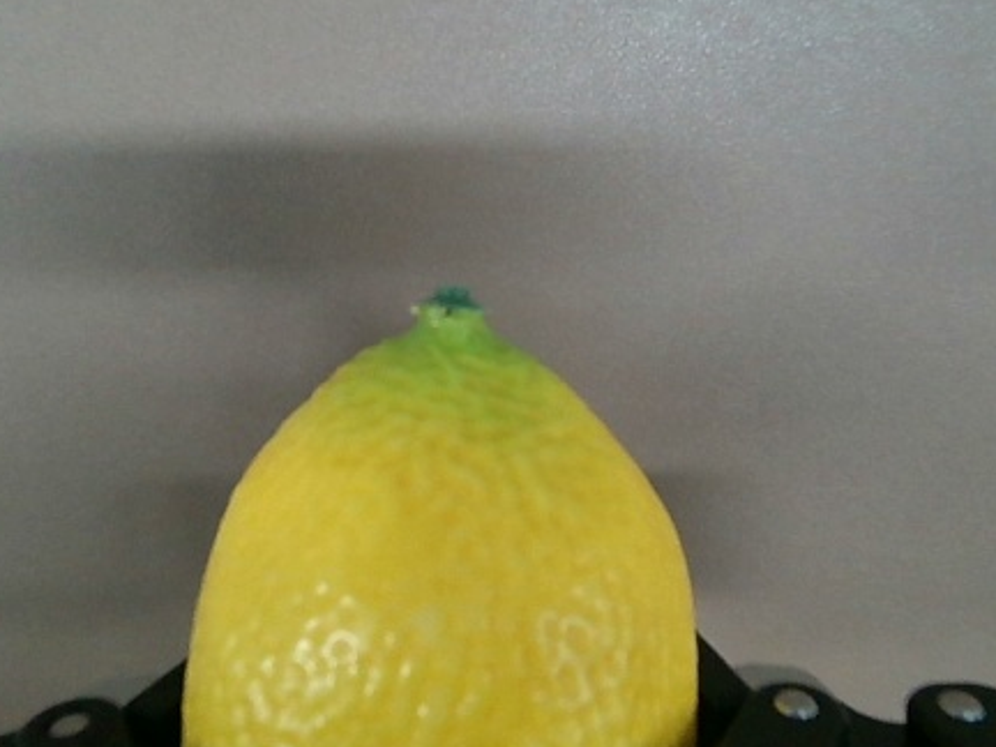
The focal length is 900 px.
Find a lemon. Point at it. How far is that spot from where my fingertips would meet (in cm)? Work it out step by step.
Where the fingertips would meet: pixel (467, 600), depth ~ 16.4 cm
Lemon: pixel (446, 612), depth ~ 9.2 cm
Forward = object depth - fingertip depth = 9.2 - 16.4 = -7.2 cm
Right of the fingertips ~ 0.3 cm
Down from the fingertips ~ -2.5 cm
Distance = sqrt(forward**2 + right**2 + down**2) = sqrt((-7.2)**2 + 0.3**2 + (-2.5)**2) = 7.6 cm
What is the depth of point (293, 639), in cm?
9.3
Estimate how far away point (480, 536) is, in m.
0.10
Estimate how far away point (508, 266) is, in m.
0.19
